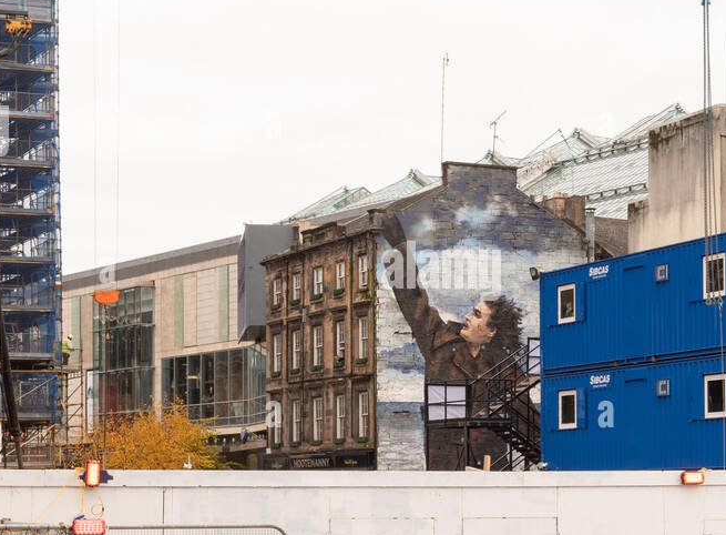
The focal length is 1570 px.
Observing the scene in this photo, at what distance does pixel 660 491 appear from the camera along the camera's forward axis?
53.7ft

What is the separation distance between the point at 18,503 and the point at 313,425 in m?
58.9

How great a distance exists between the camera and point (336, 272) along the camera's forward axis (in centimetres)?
7269

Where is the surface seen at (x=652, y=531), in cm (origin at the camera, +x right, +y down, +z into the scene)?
(303, 276, 1630)

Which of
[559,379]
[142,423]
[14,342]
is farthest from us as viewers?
[142,423]

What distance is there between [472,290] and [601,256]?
296 inches

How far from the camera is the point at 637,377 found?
1604 inches

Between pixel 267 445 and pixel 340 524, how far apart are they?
63797 millimetres

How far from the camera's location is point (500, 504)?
52.8ft

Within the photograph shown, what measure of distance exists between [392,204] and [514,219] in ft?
19.3

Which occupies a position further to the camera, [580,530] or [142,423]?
[142,423]

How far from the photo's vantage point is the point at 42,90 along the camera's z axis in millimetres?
70544

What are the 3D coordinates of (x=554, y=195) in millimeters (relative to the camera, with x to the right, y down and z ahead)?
(9167, -3418, 74992)

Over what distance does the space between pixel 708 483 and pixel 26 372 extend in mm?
51017

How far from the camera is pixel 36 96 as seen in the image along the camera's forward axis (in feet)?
231

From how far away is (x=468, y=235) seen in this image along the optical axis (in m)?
70.6

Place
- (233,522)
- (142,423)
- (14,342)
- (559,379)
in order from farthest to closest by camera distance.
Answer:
(142,423)
(14,342)
(559,379)
(233,522)

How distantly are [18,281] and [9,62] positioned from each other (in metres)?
9.50

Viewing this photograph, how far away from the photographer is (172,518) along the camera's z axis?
15.2m

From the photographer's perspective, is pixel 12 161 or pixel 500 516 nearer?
pixel 500 516

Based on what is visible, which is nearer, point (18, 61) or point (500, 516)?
point (500, 516)

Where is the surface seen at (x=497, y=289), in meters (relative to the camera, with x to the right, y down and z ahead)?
(6.02, 0.97, 70.42)

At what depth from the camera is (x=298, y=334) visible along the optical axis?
75.9 meters
